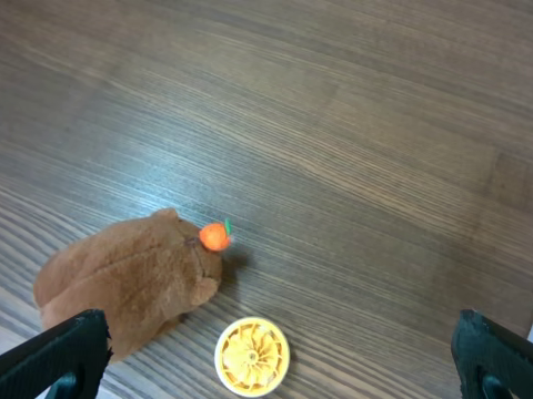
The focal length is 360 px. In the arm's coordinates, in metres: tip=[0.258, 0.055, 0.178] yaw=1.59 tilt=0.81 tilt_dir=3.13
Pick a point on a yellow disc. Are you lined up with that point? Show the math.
Yellow disc: at (251, 348)
Spot straight below the gripper: (272, 330)
Gap right in the picture ≈ -0.014 m
Gap up in the picture ≈ -0.012 m
Picture right, in the arm's axes = (cos(yaw), sin(yaw)) = (cos(1.59), sin(1.59)) = (-0.019, 1.000)
Picture up, in the arm's axes = (-sin(yaw), cos(yaw)) = (-1.000, -0.019)
Move = gap right × picture right + gap up × picture up = -0.014 × (-0.019, 1.000) + (-0.012) × (-1.000, -0.019) = (0.012, -0.014) m
New position = tip + move = (0.258, 0.055) + (0.012, -0.014) = (0.270, 0.041) m
Length of the move = √(0.012² + (-0.014)²) = 0.018 m
Lined up (within 0.02 m)? 0.018 < 0.02, so yes
